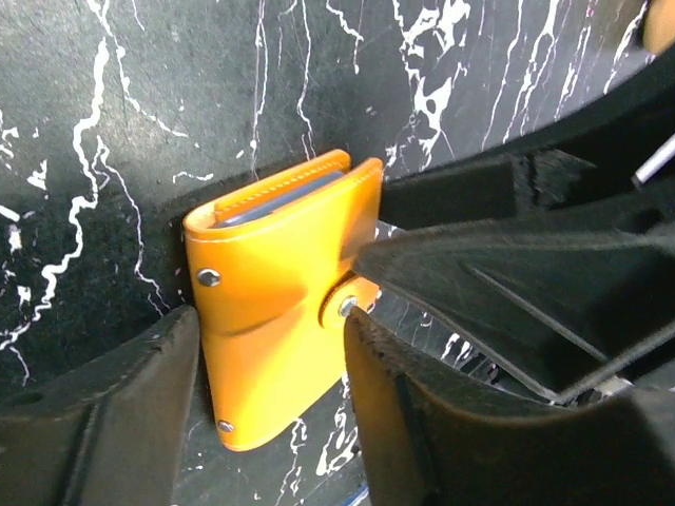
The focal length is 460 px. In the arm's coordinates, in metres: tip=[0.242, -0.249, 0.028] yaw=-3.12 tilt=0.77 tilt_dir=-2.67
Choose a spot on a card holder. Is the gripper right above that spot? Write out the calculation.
Card holder: pixel (278, 306)
Spot straight below the gripper: (267, 311)
Gap right in the picture ~ 0.004 m
Gap up in the picture ~ 0.001 m
Picture right, in the arm's axes = (cos(yaw), sin(yaw)) = (cos(-3.12), sin(-3.12)) = (-1.000, -0.022)
Picture up, in the arm's axes = (-sin(yaw), cos(yaw)) = (0.022, -1.000)
Move = gap right * picture right + gap up * picture up = 0.004 * (-1.000, -0.022) + 0.001 * (0.022, -1.000) = (-0.004, -0.001) m
Goal = tip + move = (0.242, -0.249) + (-0.004, -0.001) = (0.238, -0.250) m
Length of the move = sqrt((-0.004)**2 + (-0.001)**2) = 0.004 m
Lined up (within 0.02 m)? 0.004 < 0.02, so yes
